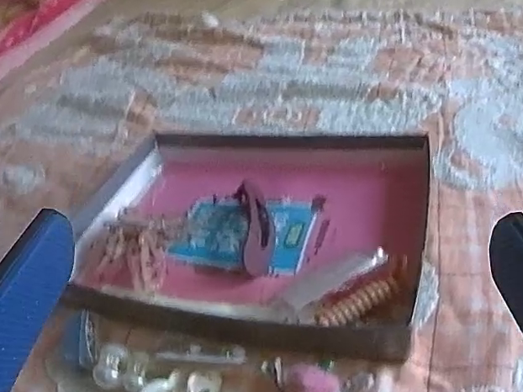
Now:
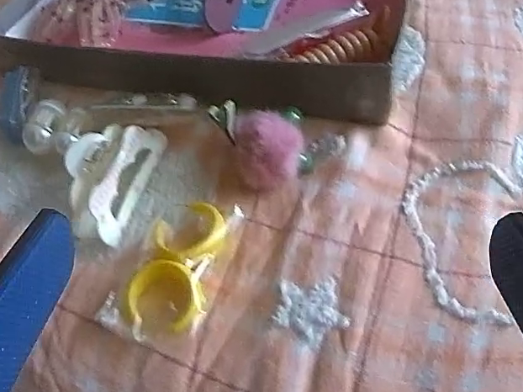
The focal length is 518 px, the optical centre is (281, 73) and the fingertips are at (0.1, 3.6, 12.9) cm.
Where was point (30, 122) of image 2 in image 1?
[99, 364]
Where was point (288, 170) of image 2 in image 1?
out of view
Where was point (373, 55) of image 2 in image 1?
[395, 299]
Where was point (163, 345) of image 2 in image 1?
out of view
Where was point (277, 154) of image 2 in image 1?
out of view
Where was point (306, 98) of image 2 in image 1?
[339, 345]
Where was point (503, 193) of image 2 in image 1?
out of view
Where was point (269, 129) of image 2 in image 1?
[311, 381]
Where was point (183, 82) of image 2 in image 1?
[232, 334]
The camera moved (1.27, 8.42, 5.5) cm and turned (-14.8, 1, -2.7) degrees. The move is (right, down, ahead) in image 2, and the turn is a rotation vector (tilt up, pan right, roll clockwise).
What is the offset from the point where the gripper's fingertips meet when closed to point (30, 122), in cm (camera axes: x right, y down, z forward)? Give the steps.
In image 1: (99, 364)
Lens distortion: too large to triangulate
Depth ≈ 28.9 cm
Right of the camera ≈ -15.3 cm
Down from the camera ≈ 3.0 cm
Offset = (right, down, depth) − fingertips = (-15.3, 3.0, 28.9) − (0.1, 3.6, 12.9) = (-15.4, -0.6, 16.0) cm
Would the fingertips close on that exact spot? no
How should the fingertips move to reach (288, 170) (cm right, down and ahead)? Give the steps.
In image 1: out of view, so can't triangulate
Depth ≈ 25.9 cm
Right of the camera = (x − centre x) × depth ÷ focal length = (288 − 281) × 25.9 ÷ 518 = 0.3 cm
Down from the camera = (y − centre y) × depth ÷ focal length = (170 − 73) × 25.9 ÷ 518 = 4.8 cm
Offset = (right, down, depth) − fingertips = (0.3, 4.8, 25.9) − (0.1, 3.6, 12.9) = (0.2, 1.2, 13.0) cm
Would the fingertips close on that exact spot? no
